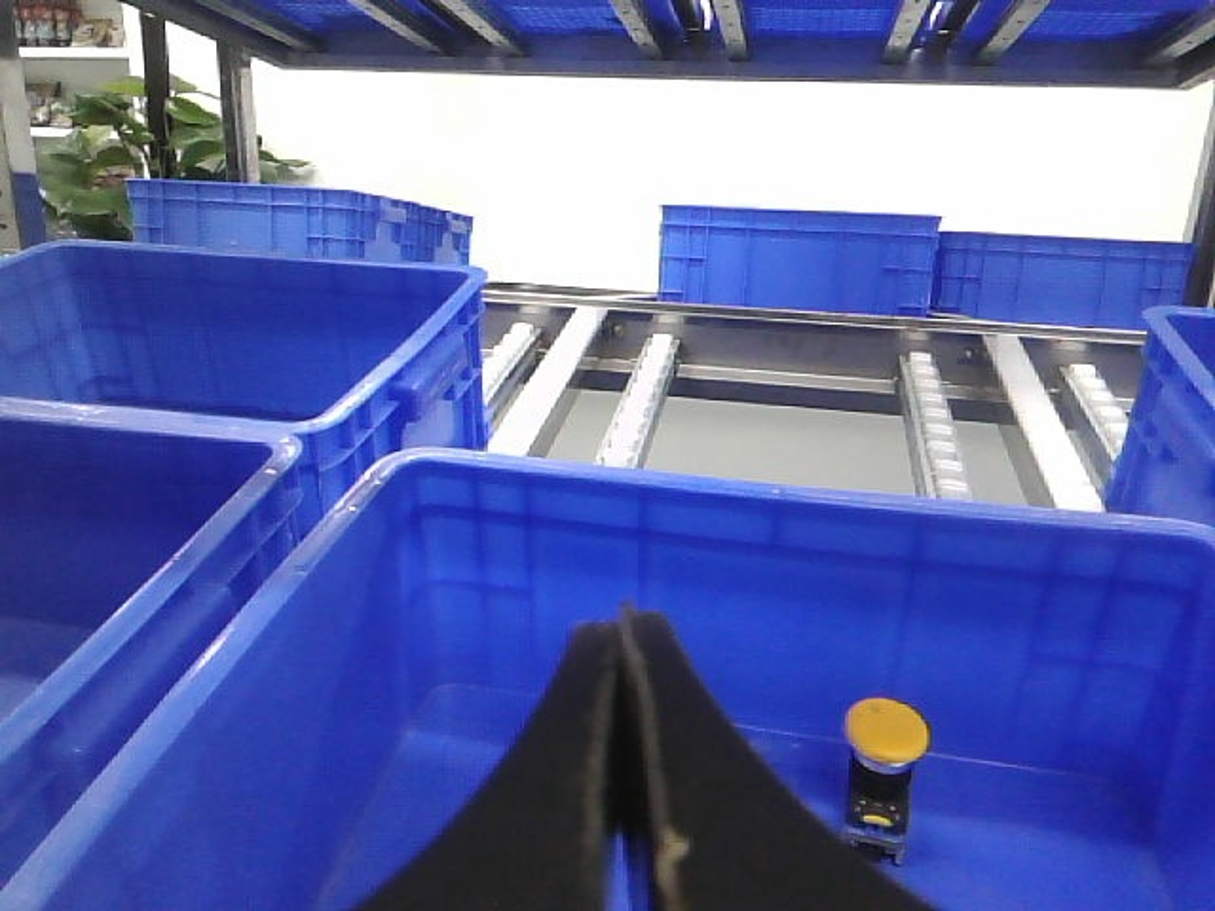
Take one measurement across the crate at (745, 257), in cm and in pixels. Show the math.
Physical size ≈ 41.3 cm
Opposite edges: (661, 252), (932, 267)
Size in the image = √((932 - 661)² + (267 - 252)²) = 271 px
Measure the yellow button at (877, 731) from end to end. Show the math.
Physical size ≈ 3.8 cm
Opposite edges: (845, 731), (927, 731)
Size in the image = 927 - 845 = 82 px
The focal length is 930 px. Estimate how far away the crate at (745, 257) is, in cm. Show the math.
Distance = focal length · physical size / size in the image = 930 · 41.3 / 271 = 141.7 cm
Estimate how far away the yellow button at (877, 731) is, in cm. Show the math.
Distance = focal length · physical size / size in the image = 930 · 3.8 / 82 = 43.1 cm
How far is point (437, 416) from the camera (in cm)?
72.1
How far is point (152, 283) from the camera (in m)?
0.872
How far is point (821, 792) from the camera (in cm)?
50.6
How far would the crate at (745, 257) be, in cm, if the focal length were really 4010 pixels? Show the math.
Distance = focal length · physical size / size in the image = 4010 · 41.3 / 271 = 611.1 cm
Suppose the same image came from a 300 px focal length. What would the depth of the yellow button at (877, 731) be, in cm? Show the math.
Distance = focal length · physical size / size in the image = 300 · 3.8 / 82 = 13.9 cm
